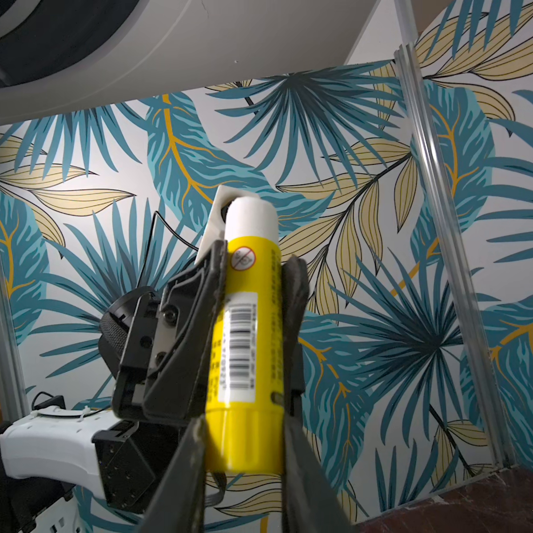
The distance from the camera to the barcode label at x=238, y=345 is 0.093 m.
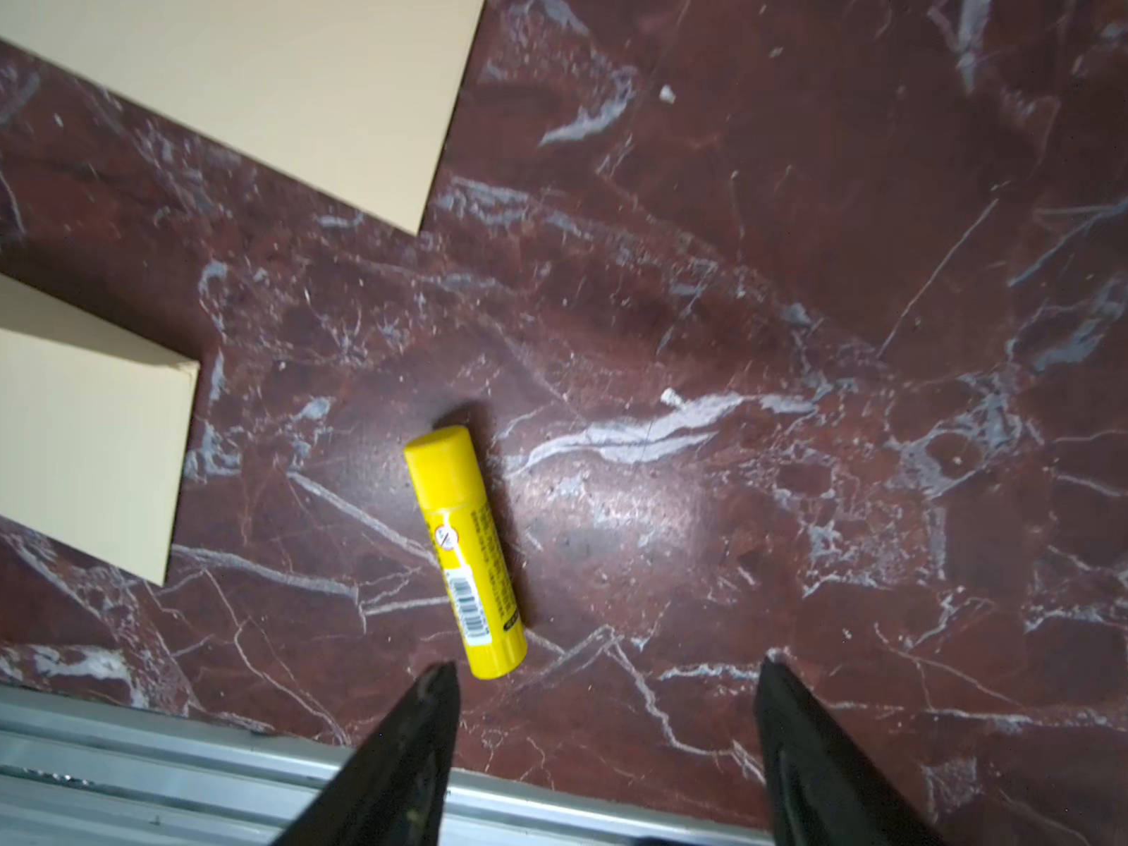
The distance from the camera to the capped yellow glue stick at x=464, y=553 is 0.187 m.
